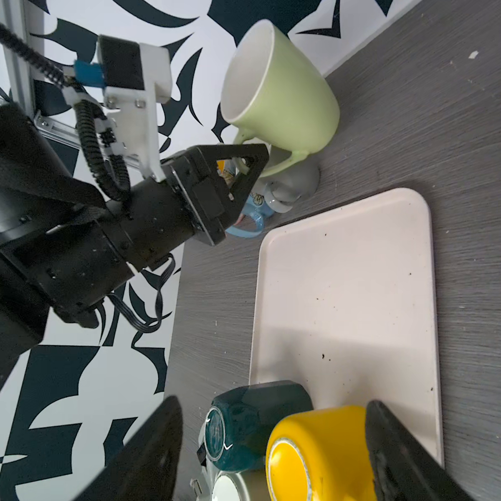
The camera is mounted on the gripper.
What's the approach distance from the fingertips to the blue mug @ x=259, y=213? [centimetres]
37.3

left or right for the blue mug @ x=259, y=213
left

In the image, to point at the yellow cup, up or down for the end effector?
down

Report the distance the yellow cup lies ahead of the fingertips along the gripper's heading. [centimetres]
6.5

What lateral offset do the fingertips have to make up to be aligned with the yellow cup? [centimetres]
right: 3.0

